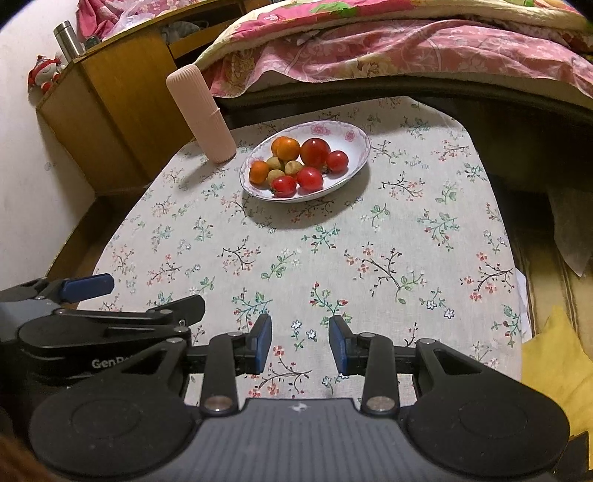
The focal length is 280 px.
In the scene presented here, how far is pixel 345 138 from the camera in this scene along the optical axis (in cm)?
37.5

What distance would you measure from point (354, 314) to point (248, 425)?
0.661ft

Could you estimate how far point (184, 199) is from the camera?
43.2 centimetres

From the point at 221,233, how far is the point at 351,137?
0.226m

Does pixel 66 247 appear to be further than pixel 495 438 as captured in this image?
Yes

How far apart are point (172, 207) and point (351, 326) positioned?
0.354 metres

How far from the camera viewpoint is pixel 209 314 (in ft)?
0.940

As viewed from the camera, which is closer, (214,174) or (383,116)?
(383,116)

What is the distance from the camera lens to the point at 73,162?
2.698 feet

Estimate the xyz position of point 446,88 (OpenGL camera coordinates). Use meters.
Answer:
(0.233, 0.269, -0.332)

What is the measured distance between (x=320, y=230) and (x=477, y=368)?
25.7 cm

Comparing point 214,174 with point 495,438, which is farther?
point 214,174

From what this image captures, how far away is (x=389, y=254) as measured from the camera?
0.266m

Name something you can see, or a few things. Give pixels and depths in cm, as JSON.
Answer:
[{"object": "plate", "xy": [355, 148], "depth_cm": 35.6}, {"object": "flowered table", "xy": [407, 241], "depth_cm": 26.7}]

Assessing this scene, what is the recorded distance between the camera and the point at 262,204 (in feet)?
1.208

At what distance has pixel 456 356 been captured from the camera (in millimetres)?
74

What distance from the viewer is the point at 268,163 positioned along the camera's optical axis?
36.7 cm

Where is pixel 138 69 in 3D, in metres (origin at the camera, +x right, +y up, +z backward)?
(-0.515, 0.602, -0.618)
